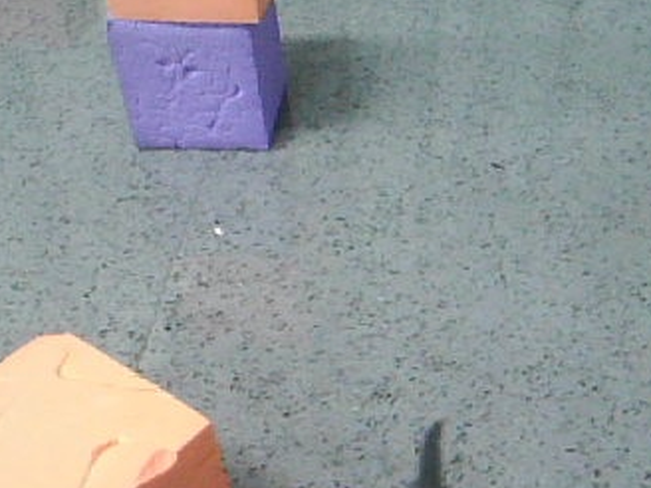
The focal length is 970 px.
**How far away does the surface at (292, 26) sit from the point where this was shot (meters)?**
Close to 0.518 m.

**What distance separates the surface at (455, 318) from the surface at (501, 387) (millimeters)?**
About 36 mm apart.

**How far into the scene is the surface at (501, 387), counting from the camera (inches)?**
12.4 in.

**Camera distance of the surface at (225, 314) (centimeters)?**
Estimated at 35.4 cm.

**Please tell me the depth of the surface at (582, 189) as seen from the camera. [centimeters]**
Estimated at 39.3 cm.

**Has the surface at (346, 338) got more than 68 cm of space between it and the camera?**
No

